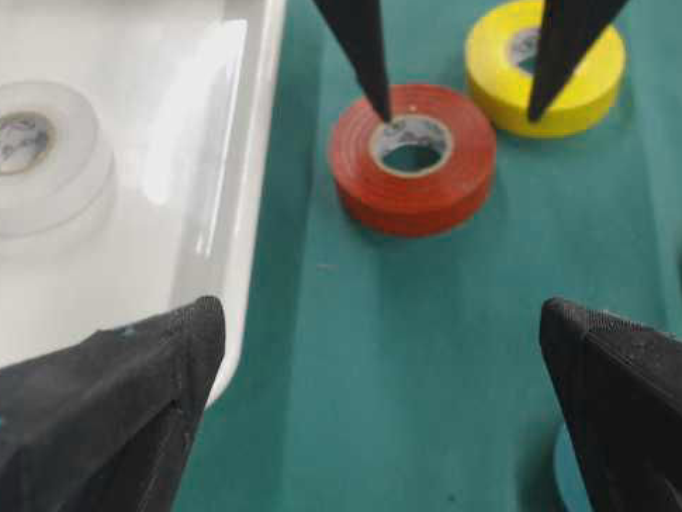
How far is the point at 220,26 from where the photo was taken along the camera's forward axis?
473 mm

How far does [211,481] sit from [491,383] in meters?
0.115

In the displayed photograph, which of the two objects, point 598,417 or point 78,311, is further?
point 78,311

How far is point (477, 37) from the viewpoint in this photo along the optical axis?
0.430 metres

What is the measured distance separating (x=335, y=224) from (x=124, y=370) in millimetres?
285

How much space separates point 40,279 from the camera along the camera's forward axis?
394mm

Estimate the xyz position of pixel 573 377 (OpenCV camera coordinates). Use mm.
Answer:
(38, 20, 145)

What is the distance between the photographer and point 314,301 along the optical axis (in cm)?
37.8

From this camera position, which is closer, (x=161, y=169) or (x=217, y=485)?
(x=217, y=485)

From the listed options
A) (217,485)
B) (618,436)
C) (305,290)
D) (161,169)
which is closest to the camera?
(618,436)

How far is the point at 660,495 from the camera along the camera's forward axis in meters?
0.128

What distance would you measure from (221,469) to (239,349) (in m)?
0.052

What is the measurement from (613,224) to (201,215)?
0.183m

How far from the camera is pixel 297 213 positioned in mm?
404

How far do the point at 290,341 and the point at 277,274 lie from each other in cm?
3.3

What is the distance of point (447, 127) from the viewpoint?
1.318 feet

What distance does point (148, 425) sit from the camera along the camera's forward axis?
0.141m

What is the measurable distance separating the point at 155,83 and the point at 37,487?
0.382 metres

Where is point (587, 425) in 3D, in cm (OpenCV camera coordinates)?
(3.9, 2.7, 14.1)

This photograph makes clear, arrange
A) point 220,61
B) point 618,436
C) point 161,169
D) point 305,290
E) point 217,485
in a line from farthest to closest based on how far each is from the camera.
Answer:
point 220,61
point 161,169
point 305,290
point 217,485
point 618,436

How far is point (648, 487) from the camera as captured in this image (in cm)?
12.9

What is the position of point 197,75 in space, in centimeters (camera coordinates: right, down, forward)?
(-7.2, -9.1, 45.4)

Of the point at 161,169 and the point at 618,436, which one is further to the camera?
the point at 161,169
